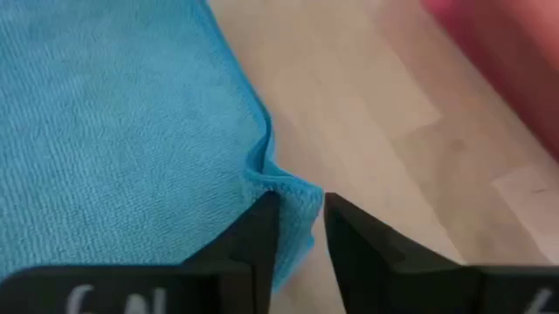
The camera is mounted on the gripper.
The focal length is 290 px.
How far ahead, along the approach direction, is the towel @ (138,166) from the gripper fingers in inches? Around 1.3 in forward.
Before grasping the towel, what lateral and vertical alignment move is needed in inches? Move 3.2 in to the left and 0.1 in up to align with the towel.
